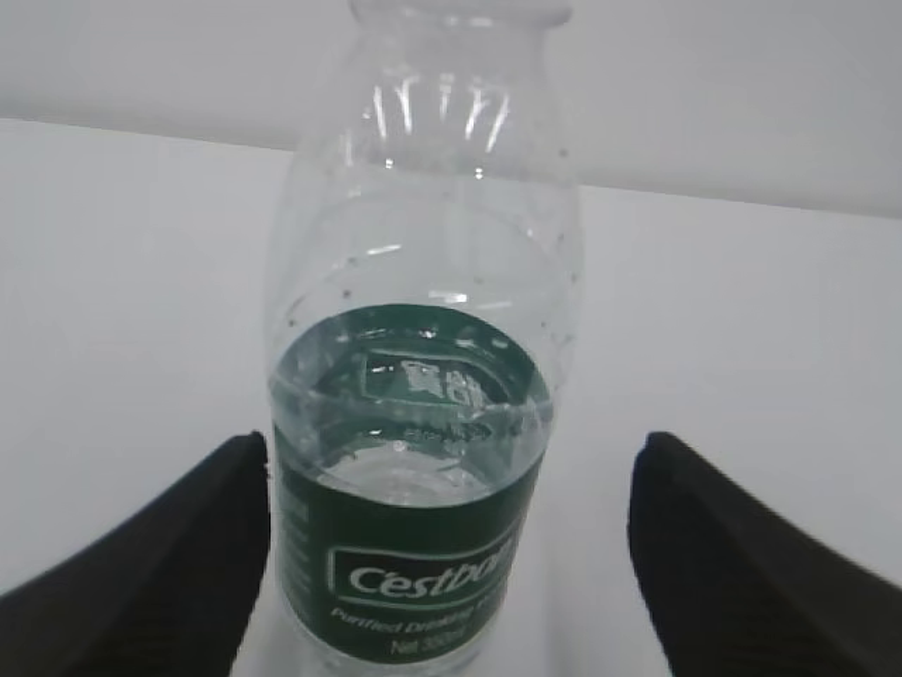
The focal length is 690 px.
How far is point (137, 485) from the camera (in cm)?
21.3
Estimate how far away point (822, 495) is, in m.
0.236
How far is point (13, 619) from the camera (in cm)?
6.7
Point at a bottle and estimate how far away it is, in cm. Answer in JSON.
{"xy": [424, 271], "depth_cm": 32.1}
